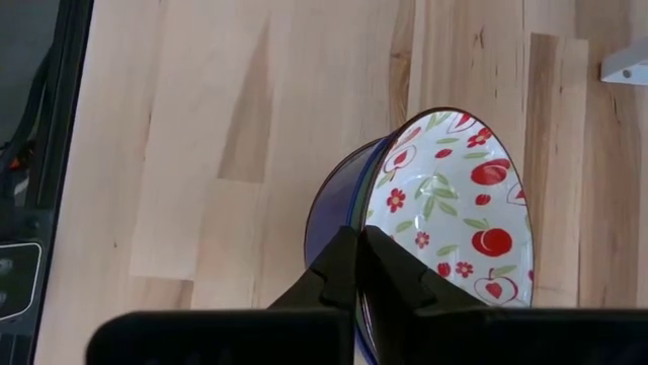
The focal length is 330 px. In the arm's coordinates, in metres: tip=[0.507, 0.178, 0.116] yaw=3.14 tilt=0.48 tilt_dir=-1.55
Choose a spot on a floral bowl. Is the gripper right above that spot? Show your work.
Floral bowl: pixel (452, 219)
Spot straight below the gripper: (346, 231)
Error right in the picture ≈ 0.043 m
Error up in the picture ≈ 0.007 m
Picture right, in the arm's axes = (cos(yaw), sin(yaw)) = (cos(3.14), sin(3.14)) = (-1.000, 0.002)
Picture up, in the arm's axes = (-sin(yaw), cos(yaw)) = (-0.002, -1.000)
Move = error right × picture right + error up × picture up = 0.043 × (-1.000, 0.002) + 0.007 × (-0.002, -1.000) = (-0.043, -0.007) m
Target = tip + move = (0.507, 0.178) + (-0.043, -0.007) = (0.464, 0.171) m
Length of the move = √((-0.043)² + (-0.007)²) = 0.044 m
Lined up (within 0.02 m)? 0.044 ≥ 0.02, so no
